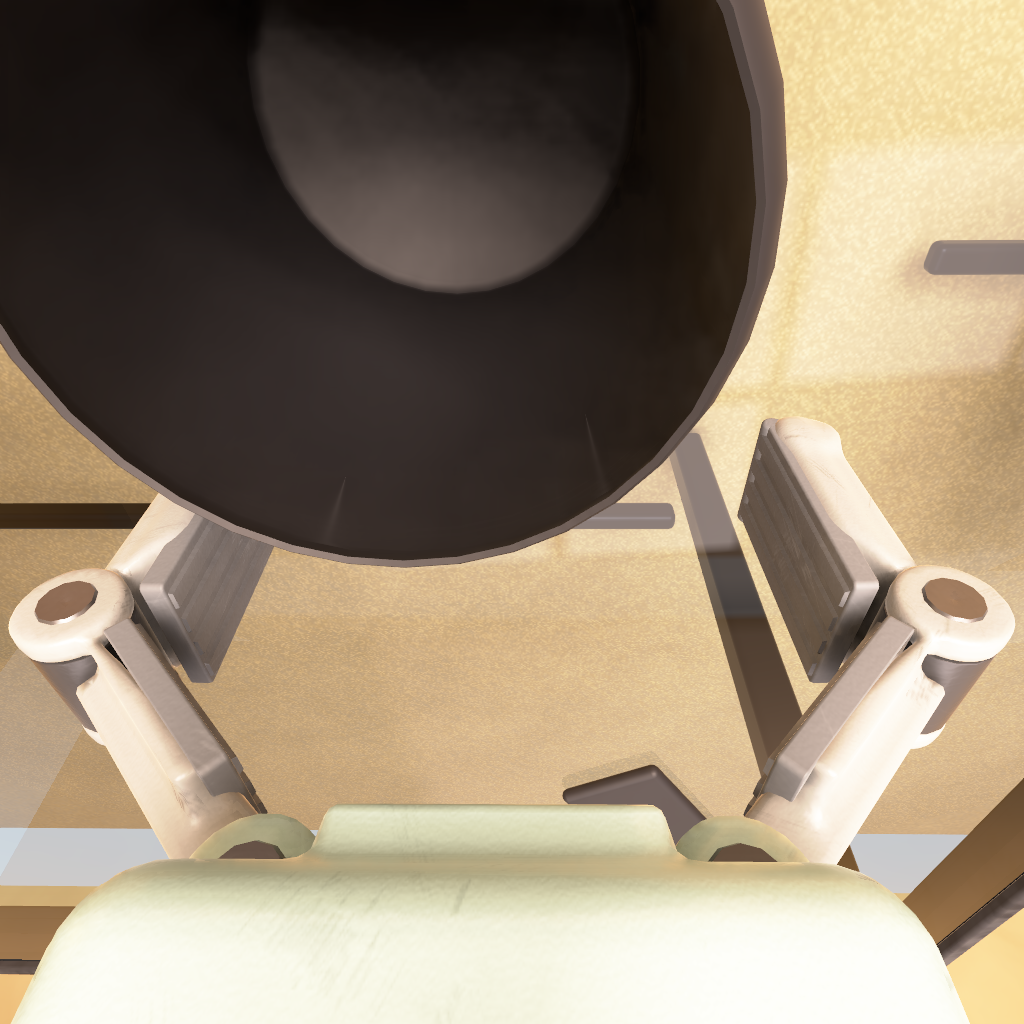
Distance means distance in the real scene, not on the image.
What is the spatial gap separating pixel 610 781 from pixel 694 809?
0.060 meters

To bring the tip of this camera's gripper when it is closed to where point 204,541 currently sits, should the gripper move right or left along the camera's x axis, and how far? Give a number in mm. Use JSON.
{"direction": "left", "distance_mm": 49}

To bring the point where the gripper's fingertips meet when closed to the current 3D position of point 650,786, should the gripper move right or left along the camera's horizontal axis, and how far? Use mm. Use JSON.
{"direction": "right", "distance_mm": 77}

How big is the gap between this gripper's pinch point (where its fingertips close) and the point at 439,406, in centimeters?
2.1

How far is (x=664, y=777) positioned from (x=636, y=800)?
25mm

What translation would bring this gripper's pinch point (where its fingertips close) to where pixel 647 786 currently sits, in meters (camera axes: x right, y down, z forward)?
(0.075, 0.160, 0.229)

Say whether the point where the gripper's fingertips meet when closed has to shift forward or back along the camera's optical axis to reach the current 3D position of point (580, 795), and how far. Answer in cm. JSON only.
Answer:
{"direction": "forward", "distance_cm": 23.8}

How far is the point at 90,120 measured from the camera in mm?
97

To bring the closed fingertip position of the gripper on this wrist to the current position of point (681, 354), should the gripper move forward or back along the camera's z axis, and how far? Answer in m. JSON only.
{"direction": "back", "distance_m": 0.036}

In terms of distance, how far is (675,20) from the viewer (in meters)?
0.099

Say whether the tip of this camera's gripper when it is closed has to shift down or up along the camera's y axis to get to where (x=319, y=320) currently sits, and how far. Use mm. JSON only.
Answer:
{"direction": "up", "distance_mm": 35}

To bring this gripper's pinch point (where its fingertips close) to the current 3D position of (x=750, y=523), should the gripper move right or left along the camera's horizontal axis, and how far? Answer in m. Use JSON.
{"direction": "right", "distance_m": 0.048}

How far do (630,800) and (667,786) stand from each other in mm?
24

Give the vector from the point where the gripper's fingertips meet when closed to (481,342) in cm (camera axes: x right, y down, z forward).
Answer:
(-0.7, -3.3, 2.7)

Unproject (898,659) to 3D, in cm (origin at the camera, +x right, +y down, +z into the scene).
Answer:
(4.9, 1.9, 8.4)

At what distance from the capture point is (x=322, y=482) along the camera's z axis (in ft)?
0.384

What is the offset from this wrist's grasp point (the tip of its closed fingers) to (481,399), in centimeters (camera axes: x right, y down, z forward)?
(-0.6, -1.5, 0.6)

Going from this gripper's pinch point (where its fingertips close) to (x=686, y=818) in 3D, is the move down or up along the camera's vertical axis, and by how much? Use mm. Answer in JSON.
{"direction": "down", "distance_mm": 189}

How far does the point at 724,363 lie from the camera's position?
80mm

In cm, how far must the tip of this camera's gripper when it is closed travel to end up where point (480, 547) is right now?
3.6
